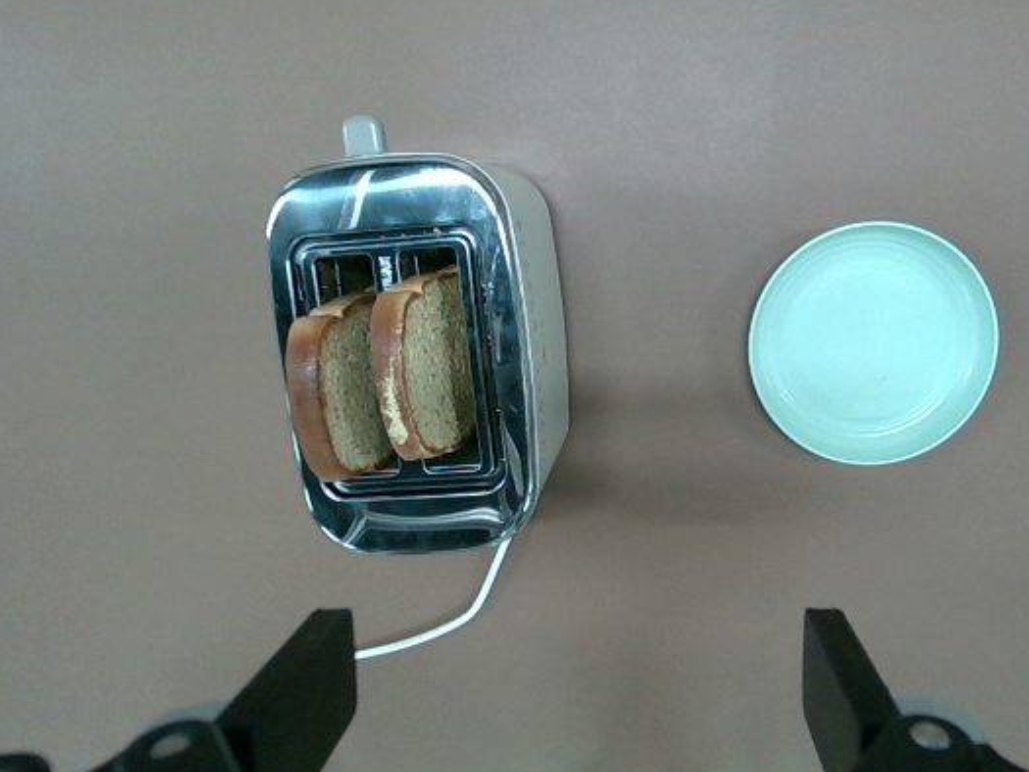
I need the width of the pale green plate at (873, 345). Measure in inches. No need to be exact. 8 inches
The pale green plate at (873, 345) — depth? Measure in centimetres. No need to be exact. 62 centimetres
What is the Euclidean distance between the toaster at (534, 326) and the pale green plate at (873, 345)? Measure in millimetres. 290 millimetres
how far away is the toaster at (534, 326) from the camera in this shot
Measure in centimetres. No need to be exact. 49 centimetres
